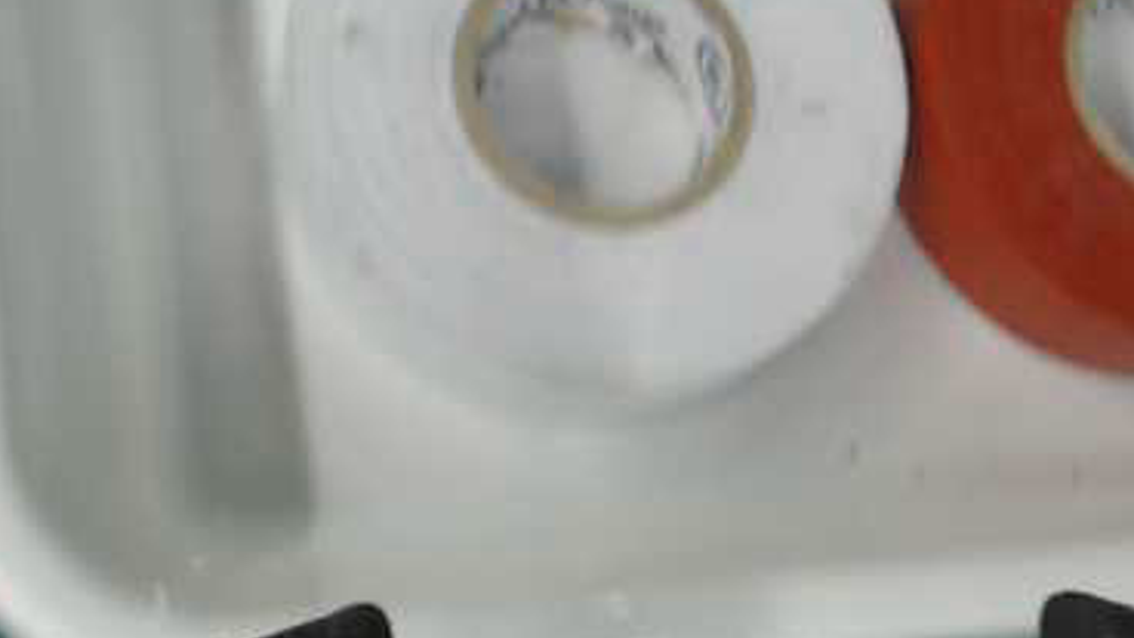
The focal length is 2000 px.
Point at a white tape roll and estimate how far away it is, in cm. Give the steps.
Location: (596, 75)
Edge pixels: (288, 109), (904, 109)
Size in pixels = 904 − 288 = 616 px
Real size ≈ 7.5 cm
Distance = focal length × real size ÷ size in pixels = 2000 × 7.5 ÷ 616 = 24.4 cm
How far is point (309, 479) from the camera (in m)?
0.245
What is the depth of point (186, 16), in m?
0.251
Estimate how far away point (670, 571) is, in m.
0.252
